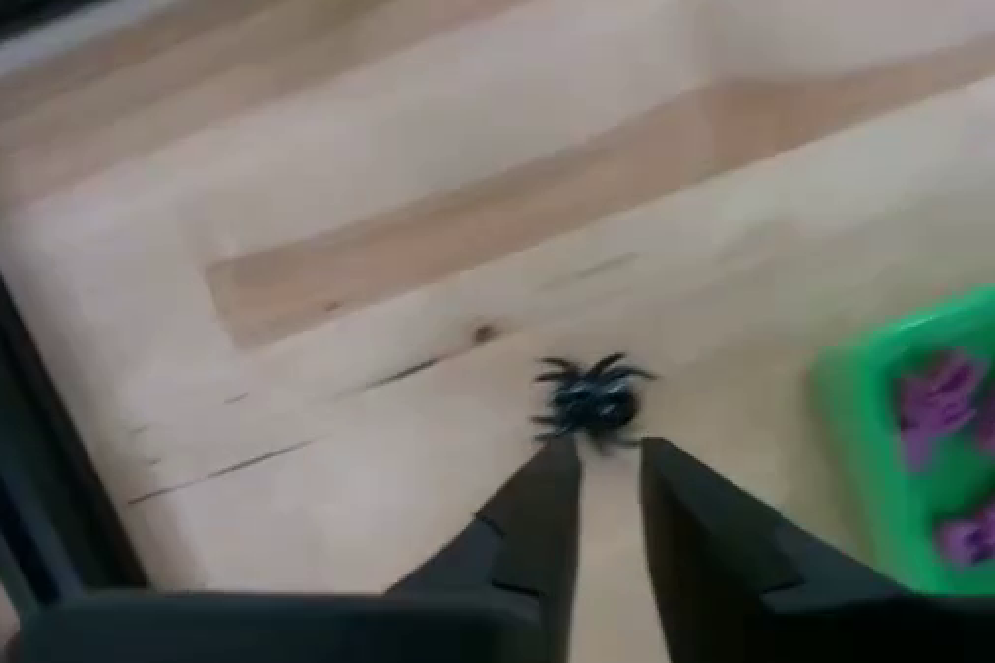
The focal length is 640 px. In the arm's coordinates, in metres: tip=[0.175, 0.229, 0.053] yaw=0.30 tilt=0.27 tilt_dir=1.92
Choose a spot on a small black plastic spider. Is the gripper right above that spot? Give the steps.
Small black plastic spider: at (590, 402)
Spot straight below the gripper: (601, 413)
Error right in the image ≈ -0.002 m
Error up in the image ≈ 0.003 m
Image right, in the arm's axes = (cos(yaw), sin(yaw)) = (cos(0.30), sin(0.30)) = (0.955, 0.296)
Image up, in the arm's axes = (-sin(yaw), cos(yaw)) = (-0.296, 0.955)
Move = error right · image right + error up · image up = -0.002 · (0.955, 0.296) + 0.003 · (-0.296, 0.955) = (-0.003, 0.002) m
Goal = tip + move = (0.175, 0.229) + (-0.003, 0.002) = (0.172, 0.231) m
Distance to move = √((-0.003)² + 0.002²) = 0.004 m
Lined up (within 0.02 m)? 0.004 < 0.02, so yes
